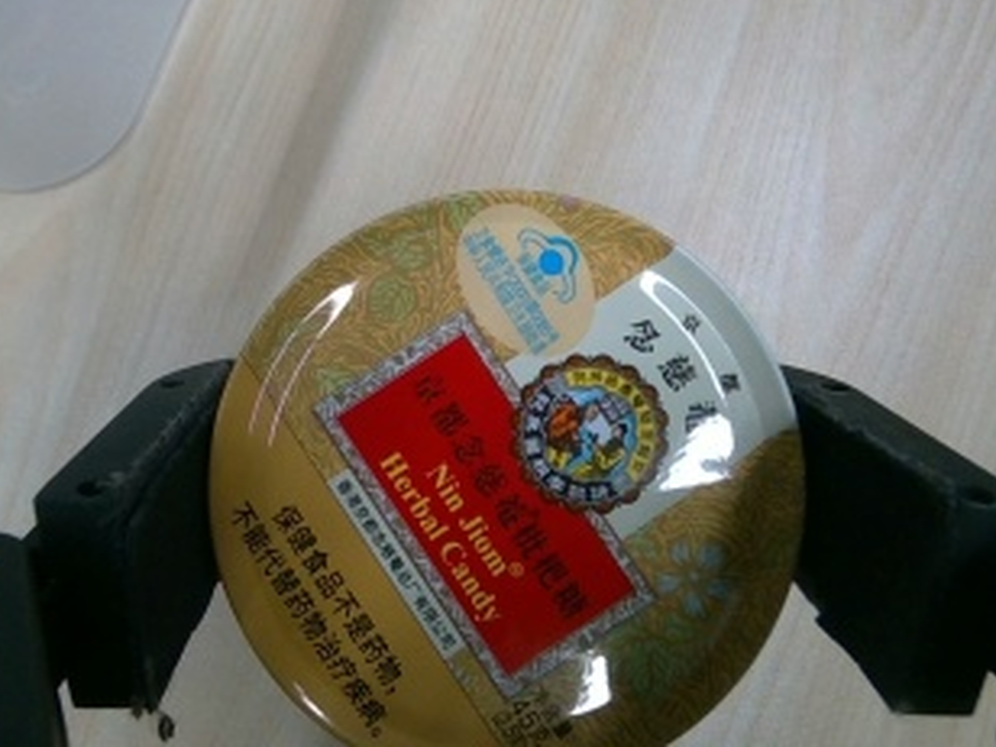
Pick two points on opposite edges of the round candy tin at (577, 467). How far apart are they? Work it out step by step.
True size ≈ 6.6 cm
Edges: (215, 467), (800, 467)
Size in pixels = 800 − 215 = 585 px
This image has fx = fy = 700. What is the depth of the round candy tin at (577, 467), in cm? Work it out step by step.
Depth = focal length × true size / size in pixels = 700 × 6.6 / 585 = 7.9 cm
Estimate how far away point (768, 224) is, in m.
0.162
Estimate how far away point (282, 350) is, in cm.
7.8
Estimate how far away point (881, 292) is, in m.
0.161
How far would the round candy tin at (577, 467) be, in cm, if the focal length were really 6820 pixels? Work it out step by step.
Depth = focal length × true size / size in pixels = 6820 × 6.6 / 585 = 76.9 cm
